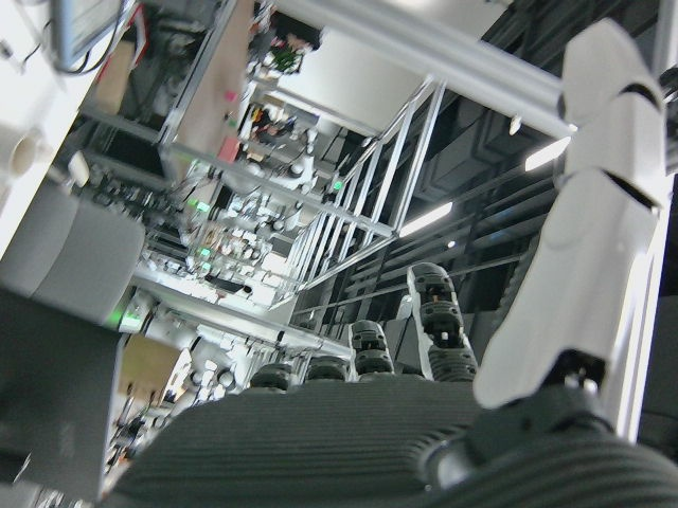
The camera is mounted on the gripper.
Prompt: Is the point at <88, 373> nearer than 10 inches to the camera or not?
Response: No.

Prompt: Is the point at <370, 427> nearer than 5.7 inches to the camera or not?
Response: Yes.

Prompt: Is the point at <627, 362> nearer than 8 inches to the camera or not?
Response: Yes.

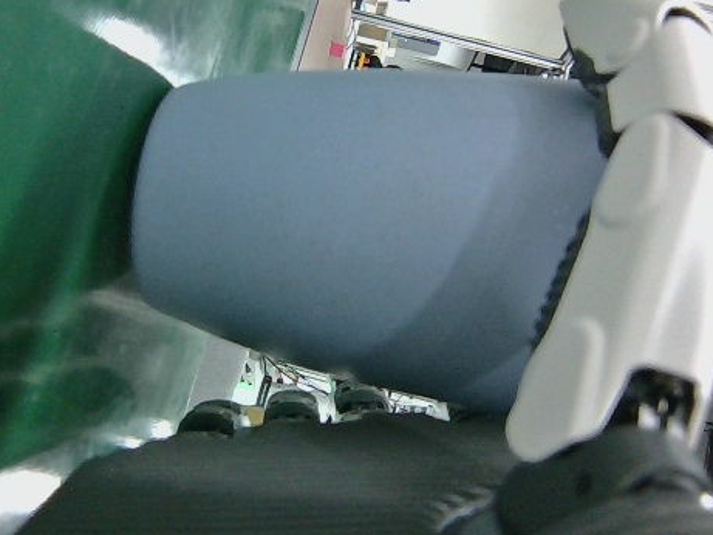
Prompt: Is the point at <98, 180> nearer than 7 inches to the camera or not?
Response: Yes.

Prompt: Is the point at <20, 107> nearer than 10 inches to the camera or not?
Response: Yes.

Prompt: Is the point at <337, 231> nearer than 2.7 inches to the camera or not?
Response: No.

